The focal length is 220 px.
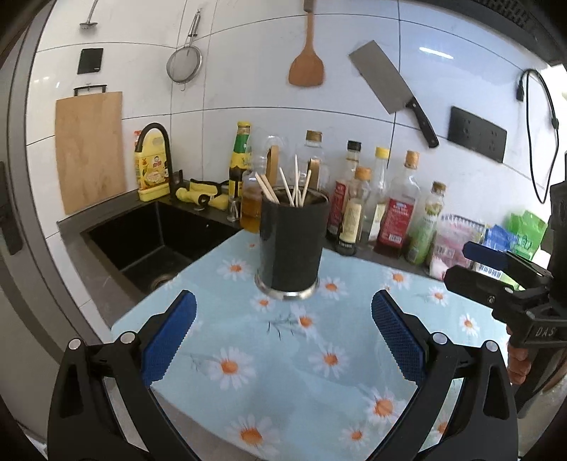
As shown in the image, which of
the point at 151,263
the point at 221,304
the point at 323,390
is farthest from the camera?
the point at 151,263

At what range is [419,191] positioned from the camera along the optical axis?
406mm

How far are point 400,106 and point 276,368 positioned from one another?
0.557 meters

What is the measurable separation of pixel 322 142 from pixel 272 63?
0.275 m

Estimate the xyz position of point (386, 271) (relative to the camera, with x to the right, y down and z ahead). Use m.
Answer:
(0.225, 0.089, 0.434)

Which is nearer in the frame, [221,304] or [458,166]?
[221,304]

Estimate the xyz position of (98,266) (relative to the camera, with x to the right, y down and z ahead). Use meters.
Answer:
(-0.411, 0.079, 0.352)

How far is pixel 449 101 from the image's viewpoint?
325 mm

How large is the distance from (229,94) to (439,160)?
24.44 inches

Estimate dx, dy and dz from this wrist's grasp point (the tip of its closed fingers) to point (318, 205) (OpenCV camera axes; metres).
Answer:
(0.048, -0.069, 0.162)

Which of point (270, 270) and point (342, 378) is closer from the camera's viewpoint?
point (342, 378)

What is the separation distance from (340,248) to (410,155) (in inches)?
10.40

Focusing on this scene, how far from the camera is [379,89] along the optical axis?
0.395 metres

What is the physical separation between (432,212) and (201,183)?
0.712 m

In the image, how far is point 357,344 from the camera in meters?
0.275

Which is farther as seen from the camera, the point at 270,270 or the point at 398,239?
the point at 398,239

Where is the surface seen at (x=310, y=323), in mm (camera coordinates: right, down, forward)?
(42, 141, 308)

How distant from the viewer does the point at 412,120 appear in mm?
393

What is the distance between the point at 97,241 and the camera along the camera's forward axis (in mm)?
505

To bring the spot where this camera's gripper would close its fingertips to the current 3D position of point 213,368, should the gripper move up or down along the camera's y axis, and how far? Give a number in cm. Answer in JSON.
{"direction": "down", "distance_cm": 13.8}

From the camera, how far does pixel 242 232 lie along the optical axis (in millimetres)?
540

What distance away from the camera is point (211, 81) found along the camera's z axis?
57.3 centimetres

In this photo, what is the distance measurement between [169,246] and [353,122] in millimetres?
745

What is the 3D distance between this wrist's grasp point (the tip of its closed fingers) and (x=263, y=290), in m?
0.244

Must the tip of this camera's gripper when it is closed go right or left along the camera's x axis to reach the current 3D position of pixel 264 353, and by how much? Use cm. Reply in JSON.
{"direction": "left", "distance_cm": 2.4}

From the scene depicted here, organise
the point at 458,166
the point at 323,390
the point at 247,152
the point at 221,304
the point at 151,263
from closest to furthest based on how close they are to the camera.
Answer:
the point at 323,390 → the point at 221,304 → the point at 458,166 → the point at 247,152 → the point at 151,263

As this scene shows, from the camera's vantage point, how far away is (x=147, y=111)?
0.606 meters
